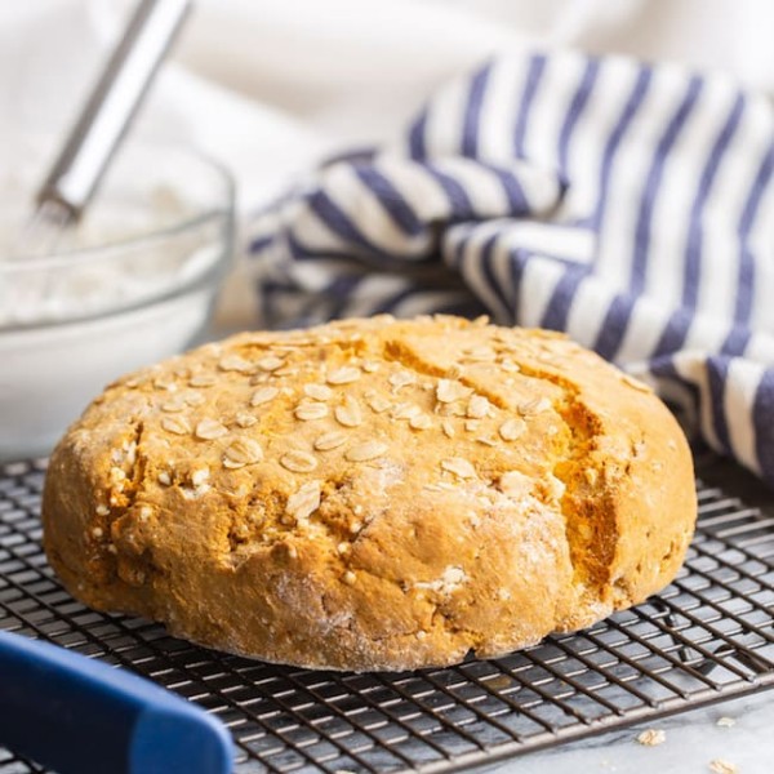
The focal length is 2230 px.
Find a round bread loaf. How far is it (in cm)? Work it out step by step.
Location: (373, 492)
Opposite edges: (43, 507), (693, 486)
Apparent span = sqrt((693 - 43)**2 + (507 - 486)**2) = 650 px
Physical span ~ 19.5 cm
Distance from the camera = focal length * physical span / apparent span = 2230 * 19.5 / 650 = 66.9 cm
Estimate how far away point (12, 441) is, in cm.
85.6
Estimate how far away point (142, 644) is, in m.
0.676
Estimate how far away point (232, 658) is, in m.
0.668
